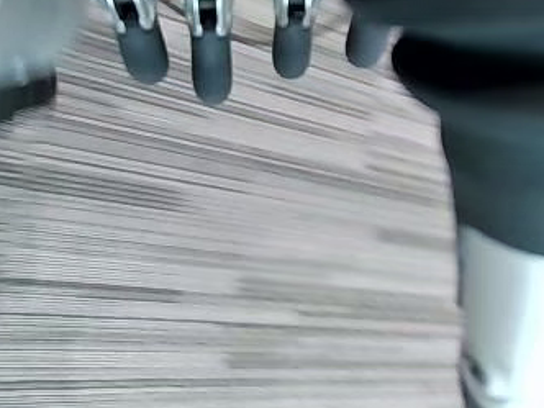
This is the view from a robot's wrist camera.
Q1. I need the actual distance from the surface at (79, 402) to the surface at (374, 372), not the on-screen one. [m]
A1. roughly 0.440 m

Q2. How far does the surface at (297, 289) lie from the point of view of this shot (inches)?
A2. 28.8 in from the camera.

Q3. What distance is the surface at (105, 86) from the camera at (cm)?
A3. It's roughly 59.8 cm from the lens.

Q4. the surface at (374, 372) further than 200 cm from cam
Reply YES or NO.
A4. NO

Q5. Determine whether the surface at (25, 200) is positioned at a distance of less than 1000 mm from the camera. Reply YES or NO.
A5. YES

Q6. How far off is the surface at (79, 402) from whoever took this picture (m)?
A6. Roughly 0.595 m.

